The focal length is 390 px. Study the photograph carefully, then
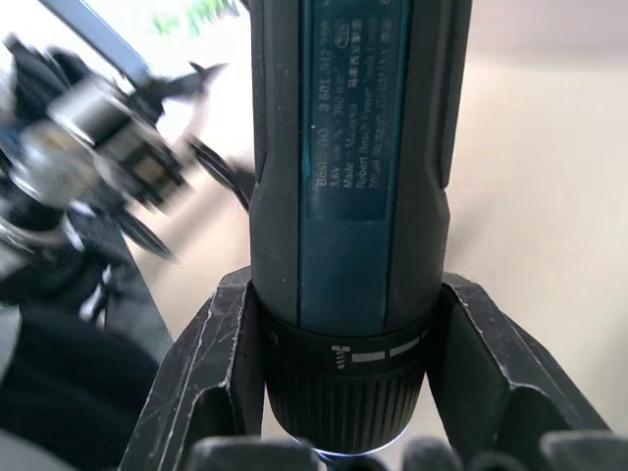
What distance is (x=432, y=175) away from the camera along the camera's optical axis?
2.44 inches

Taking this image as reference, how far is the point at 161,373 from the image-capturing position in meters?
0.060

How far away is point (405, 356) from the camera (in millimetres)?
72

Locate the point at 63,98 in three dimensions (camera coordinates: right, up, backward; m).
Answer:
(-0.191, 0.102, -0.292)

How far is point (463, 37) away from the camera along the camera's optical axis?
0.200 feet

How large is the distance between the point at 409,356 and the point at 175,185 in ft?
0.893

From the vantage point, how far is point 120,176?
11.04 inches

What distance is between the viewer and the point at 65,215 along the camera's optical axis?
366mm

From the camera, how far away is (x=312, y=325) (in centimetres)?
6.7

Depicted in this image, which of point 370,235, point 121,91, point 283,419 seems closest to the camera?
point 370,235

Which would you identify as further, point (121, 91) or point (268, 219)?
point (121, 91)

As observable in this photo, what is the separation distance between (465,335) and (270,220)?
39 mm

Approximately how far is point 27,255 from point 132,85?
0.693ft

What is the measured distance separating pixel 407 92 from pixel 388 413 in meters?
0.060

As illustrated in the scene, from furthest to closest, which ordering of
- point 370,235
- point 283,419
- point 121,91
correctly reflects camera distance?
point 121,91
point 283,419
point 370,235

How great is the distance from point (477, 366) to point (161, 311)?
36.8 cm

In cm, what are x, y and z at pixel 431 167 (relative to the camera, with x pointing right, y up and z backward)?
(1.9, 1.0, -6.1)

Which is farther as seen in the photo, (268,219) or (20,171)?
(20,171)

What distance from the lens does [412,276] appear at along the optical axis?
0.065 meters

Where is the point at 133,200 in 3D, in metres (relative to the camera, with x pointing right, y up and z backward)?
(-0.142, 0.025, -0.302)

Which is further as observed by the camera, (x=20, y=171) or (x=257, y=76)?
(x=20, y=171)

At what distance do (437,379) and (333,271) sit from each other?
3.7cm

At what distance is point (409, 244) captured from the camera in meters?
0.063
